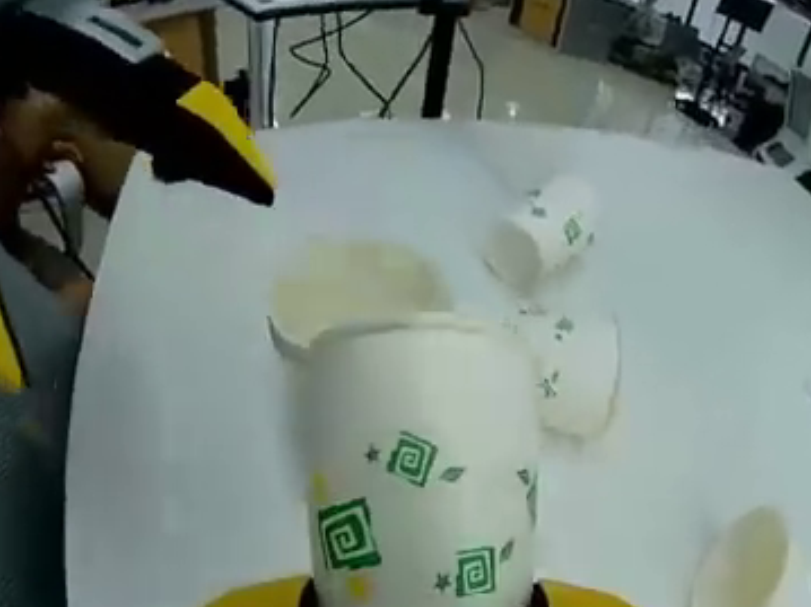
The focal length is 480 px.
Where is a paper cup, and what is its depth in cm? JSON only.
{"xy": [421, 400], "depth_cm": 9.3}
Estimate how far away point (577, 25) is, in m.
3.607
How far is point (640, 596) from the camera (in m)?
0.210
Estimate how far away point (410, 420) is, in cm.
9.2
